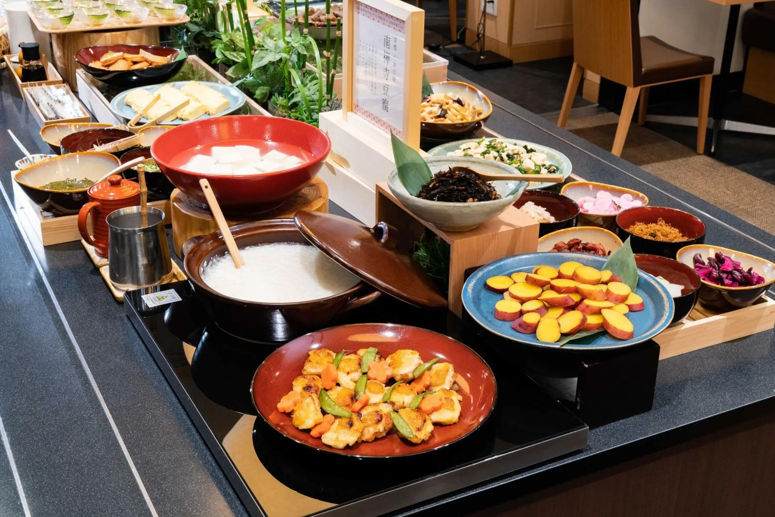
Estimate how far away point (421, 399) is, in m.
0.93
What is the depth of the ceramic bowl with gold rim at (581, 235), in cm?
134.1
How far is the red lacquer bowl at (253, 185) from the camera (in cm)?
144.3
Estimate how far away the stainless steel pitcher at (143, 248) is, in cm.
131.1
